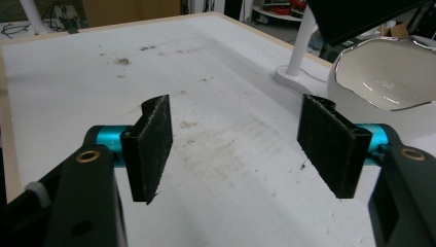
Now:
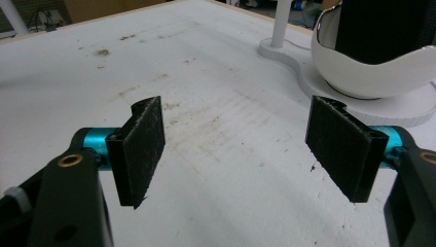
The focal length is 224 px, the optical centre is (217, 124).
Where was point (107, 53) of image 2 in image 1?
[127, 62]
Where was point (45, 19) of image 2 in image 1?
[60, 13]
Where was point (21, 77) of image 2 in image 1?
[43, 78]
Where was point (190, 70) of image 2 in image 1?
[208, 89]
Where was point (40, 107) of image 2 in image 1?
[62, 111]
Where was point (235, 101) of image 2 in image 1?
[251, 126]
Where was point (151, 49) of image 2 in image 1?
[170, 63]
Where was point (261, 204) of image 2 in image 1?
[273, 234]
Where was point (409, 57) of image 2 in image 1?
[423, 108]
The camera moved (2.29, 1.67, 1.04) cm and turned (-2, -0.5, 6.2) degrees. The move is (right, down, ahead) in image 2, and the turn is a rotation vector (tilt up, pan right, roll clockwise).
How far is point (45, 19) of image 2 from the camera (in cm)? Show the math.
Same point in image 1: (60, 13)
Lens distortion: small
With the camera's turn undone = (60, 13) rotated by (2, 0.5, -6.2) degrees = (49, 22)
Parallax in x = 49 - 45 = 4 px, too small to triangulate
Depth by eye ≈ 169.9 cm
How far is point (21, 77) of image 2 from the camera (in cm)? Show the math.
Same point in image 1: (43, 78)
Lens distortion: small
With the camera's turn undone = (43, 78) rotated by (2, 0.5, -6.2) degrees = (41, 89)
Parallax in x = 41 - 21 = 20 px
Pixels from centre = 41 - 217 = -176 px
Depth = (focal length · move right - pixels from centre · move ahead) / parallax = (224 · 2.29 - (-176) · 1.04) / 20 = (512.96 - (-183.04)) / 20 = 696 / 20 = 34.8 cm
